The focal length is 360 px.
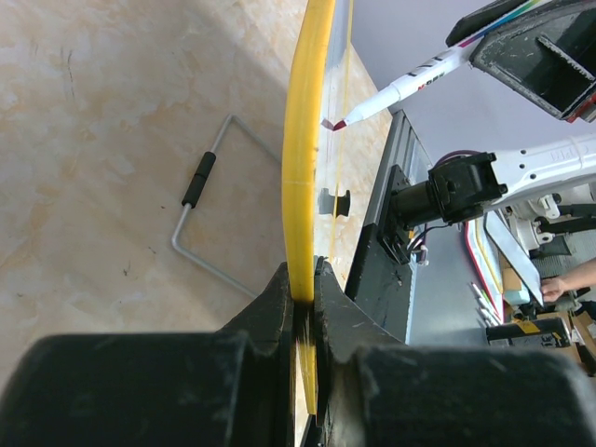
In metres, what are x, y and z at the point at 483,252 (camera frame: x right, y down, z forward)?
(0.485, 0.077, 0.969)

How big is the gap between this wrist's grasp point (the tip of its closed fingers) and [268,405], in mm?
95

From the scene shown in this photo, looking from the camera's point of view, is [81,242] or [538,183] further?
[538,183]

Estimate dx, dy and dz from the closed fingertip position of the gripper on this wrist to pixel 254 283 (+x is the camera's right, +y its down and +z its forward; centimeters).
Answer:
(-4.1, 3.0, 15.4)

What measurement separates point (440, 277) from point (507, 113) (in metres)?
0.362

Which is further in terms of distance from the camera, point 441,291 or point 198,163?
point 441,291

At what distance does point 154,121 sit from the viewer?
27.0cm

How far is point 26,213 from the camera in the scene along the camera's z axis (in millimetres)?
188

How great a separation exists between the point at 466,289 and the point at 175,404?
2.796 feet

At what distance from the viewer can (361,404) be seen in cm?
3.1

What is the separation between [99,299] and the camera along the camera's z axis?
20.5 centimetres

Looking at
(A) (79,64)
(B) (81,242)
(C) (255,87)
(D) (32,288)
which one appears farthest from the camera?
(C) (255,87)

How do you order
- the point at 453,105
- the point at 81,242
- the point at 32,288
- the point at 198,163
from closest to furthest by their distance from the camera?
the point at 32,288
the point at 81,242
the point at 198,163
the point at 453,105

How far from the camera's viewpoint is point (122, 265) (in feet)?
0.723

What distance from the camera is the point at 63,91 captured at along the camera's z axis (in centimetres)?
22.2

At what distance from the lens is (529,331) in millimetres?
726

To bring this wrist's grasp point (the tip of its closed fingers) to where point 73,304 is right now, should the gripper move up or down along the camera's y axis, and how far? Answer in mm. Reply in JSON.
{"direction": "down", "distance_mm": 24}

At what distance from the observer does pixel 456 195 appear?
0.495 meters

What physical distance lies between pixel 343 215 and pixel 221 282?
21.7 cm

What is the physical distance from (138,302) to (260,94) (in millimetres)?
254

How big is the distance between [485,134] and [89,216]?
0.778m

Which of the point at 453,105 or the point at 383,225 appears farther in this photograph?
the point at 453,105

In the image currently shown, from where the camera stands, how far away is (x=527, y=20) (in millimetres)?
164

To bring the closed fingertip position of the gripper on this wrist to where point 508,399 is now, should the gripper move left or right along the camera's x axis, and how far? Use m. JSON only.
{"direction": "right", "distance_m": 0.016}

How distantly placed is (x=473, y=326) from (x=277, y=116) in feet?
2.010

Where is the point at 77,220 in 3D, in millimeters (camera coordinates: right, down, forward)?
(-130, -2, 208)

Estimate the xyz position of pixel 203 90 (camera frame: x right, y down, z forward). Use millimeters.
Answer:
(-88, -118, 320)
